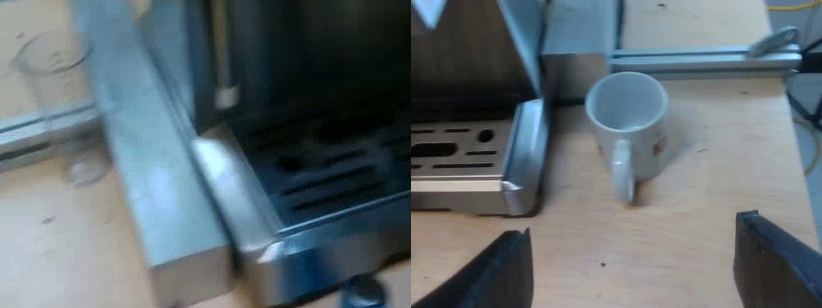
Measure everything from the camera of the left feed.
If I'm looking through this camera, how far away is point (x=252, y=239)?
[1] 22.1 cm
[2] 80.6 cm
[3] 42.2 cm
[3]
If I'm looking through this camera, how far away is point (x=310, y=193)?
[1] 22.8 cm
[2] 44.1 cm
[2]
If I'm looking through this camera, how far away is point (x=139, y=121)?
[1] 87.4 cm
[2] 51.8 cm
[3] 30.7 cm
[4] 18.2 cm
[2]
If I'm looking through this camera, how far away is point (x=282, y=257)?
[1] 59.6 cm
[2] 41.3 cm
[2]
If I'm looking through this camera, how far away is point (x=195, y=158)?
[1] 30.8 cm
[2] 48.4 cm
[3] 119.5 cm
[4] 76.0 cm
[2]
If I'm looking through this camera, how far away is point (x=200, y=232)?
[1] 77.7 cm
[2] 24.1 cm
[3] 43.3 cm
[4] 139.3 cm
[3]
